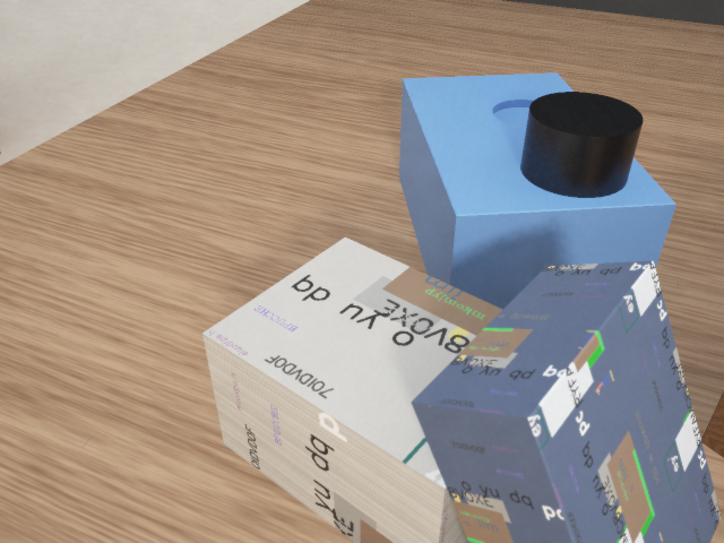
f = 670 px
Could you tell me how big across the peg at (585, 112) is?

1.9 in

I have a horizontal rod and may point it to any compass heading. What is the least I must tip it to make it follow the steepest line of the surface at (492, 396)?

28 degrees

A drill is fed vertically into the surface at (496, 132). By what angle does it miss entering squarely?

0 degrees

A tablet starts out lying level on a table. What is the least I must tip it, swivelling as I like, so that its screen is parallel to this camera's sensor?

53 degrees

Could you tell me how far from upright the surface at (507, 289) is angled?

0 degrees

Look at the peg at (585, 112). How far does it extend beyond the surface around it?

1.1 in

